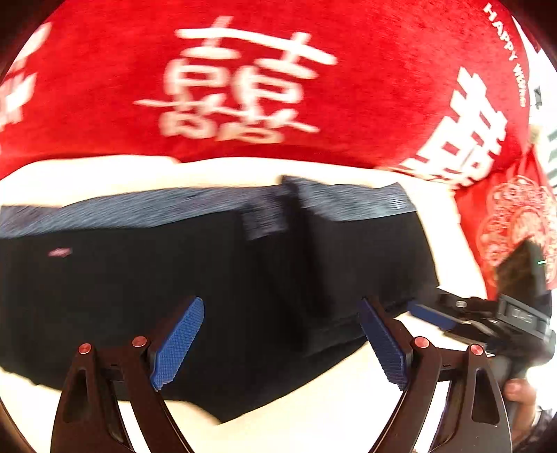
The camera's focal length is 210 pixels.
What depth would a depth sensor at the camera report for point column 185, row 271 in cm? A rough figure will do. 21 cm.
Where in the image do you see the black pants, and how far from the camera (in cm)? column 209, row 285, 22 cm
Point to the cream sheet. column 313, row 418
